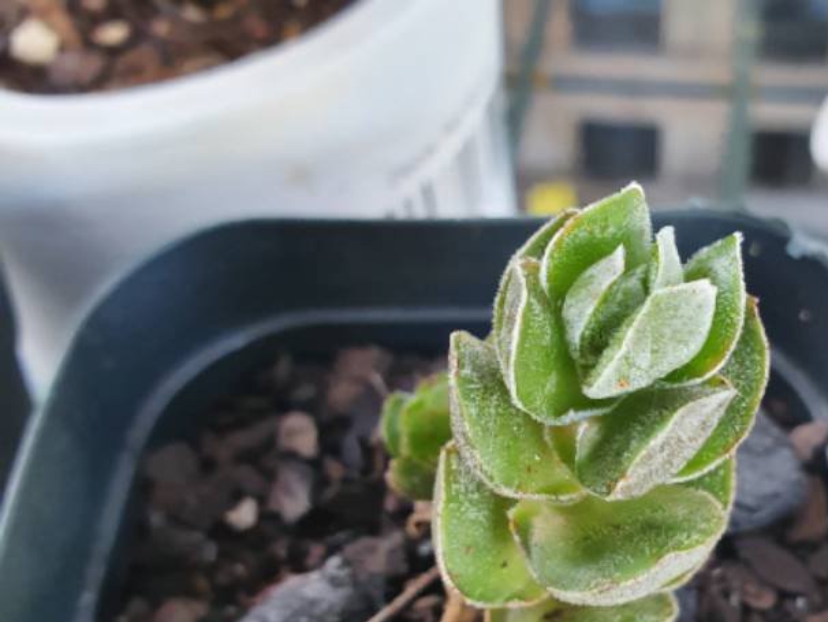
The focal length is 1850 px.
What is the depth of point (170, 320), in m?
0.196
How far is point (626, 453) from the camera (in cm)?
13.9
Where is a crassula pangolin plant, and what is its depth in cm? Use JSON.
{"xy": [580, 469], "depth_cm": 14.4}
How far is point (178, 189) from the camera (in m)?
0.202
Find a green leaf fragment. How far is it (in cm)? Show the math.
Position in the image: (616, 543)
Opposite edges: (526, 554), (723, 529)
Apparent size = sqrt((723 - 526)^2 + (554 - 529)^2) = 199 px
Actual size ≈ 1.6 cm
Distance from the camera = focal length * actual size / apparent size = 1850 * 1.6 / 199 = 14.9 cm
